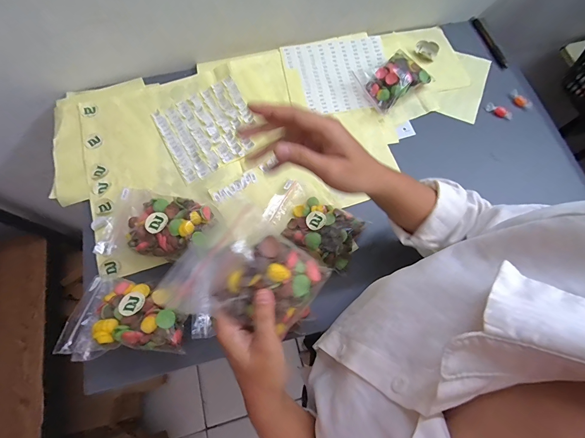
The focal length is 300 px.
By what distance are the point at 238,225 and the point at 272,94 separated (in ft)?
0.829

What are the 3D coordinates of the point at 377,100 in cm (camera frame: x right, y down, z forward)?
(15.0, -20.9, 52.0)

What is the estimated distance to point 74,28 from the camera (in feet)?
1.516

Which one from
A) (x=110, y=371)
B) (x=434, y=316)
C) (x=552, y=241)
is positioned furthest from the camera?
(x=110, y=371)

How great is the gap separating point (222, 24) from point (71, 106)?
30.3 centimetres

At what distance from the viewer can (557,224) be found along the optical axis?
20.1cm

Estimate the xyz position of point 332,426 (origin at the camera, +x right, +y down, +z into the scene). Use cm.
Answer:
(3.4, 17.6, 25.6)

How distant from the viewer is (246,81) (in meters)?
0.537

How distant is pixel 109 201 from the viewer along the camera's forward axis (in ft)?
1.570

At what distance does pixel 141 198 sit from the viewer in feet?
1.428

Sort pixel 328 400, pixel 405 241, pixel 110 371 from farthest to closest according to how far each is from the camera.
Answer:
pixel 110 371 > pixel 405 241 > pixel 328 400

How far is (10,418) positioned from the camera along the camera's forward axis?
770 millimetres

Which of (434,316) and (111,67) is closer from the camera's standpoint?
(434,316)

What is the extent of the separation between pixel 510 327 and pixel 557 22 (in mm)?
990

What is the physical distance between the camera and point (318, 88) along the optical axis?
541 millimetres

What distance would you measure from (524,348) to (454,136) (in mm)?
477

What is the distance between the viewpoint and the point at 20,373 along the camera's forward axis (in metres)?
0.797

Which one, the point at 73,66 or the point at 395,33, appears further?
the point at 395,33

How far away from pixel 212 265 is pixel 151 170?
213 mm

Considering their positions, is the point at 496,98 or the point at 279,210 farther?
the point at 496,98

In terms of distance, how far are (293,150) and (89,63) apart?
0.476 metres

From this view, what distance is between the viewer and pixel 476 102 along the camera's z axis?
52.9cm

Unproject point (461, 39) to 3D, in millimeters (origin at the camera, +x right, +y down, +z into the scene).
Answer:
(333, -353, 576)
